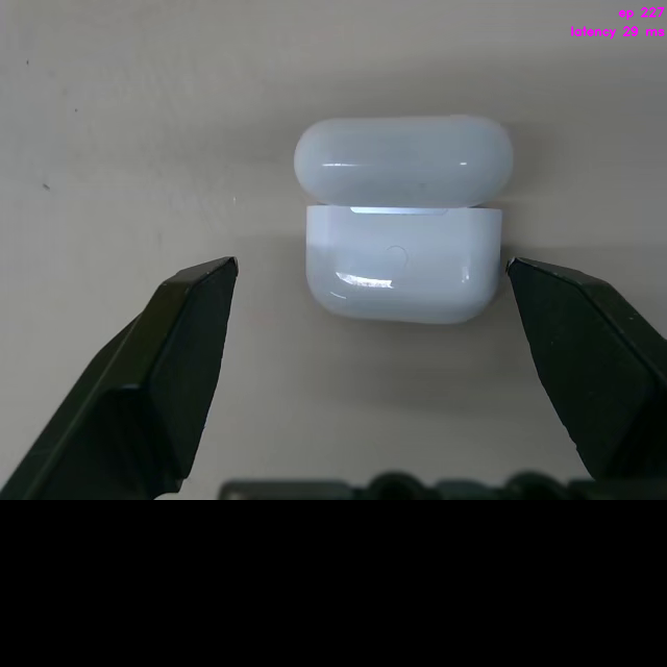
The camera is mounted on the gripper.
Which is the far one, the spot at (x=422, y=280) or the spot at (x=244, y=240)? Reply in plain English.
Between the spot at (x=422, y=280) and the spot at (x=244, y=240), the more distant from the lens is the spot at (x=244, y=240).
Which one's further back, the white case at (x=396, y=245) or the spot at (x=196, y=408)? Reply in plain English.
Looking at the white case at (x=396, y=245) and the spot at (x=196, y=408), the one further back is the white case at (x=396, y=245).
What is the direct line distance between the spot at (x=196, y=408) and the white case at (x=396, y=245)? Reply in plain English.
The spot at (x=196, y=408) and the white case at (x=396, y=245) sit about 5.5 cm from each other.
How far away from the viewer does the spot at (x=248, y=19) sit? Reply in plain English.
The spot at (x=248, y=19) appears at a camera distance of 12.4 cm.
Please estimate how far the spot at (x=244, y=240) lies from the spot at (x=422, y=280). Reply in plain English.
The actual distance between the spot at (x=244, y=240) and the spot at (x=422, y=280) is close to 5.6 cm.
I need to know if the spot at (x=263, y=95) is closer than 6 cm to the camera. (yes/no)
no
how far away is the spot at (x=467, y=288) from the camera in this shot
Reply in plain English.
The z-distance from the camera to the spot at (x=467, y=288) is 9.4 cm.
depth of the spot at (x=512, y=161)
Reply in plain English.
The estimated depth of the spot at (x=512, y=161) from the camera is 8.9 cm.
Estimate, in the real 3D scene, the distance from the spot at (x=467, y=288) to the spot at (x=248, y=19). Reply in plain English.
The distance separating the spot at (x=467, y=288) and the spot at (x=248, y=19) is roughly 10.2 cm.
